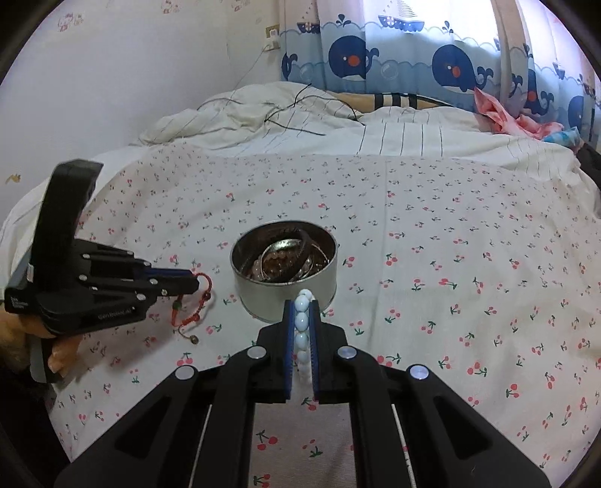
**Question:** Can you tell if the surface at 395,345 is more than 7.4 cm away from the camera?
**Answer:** Yes.

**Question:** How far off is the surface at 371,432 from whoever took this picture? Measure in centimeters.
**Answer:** 4.3 cm or so.

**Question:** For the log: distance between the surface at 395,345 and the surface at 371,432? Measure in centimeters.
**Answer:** About 13.1 cm apart.

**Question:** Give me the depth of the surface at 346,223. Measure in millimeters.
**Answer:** The surface at 346,223 sits about 298 mm away.

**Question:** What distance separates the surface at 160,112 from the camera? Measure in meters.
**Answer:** 0.694 m from the camera.

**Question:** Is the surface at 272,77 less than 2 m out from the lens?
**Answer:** Yes.

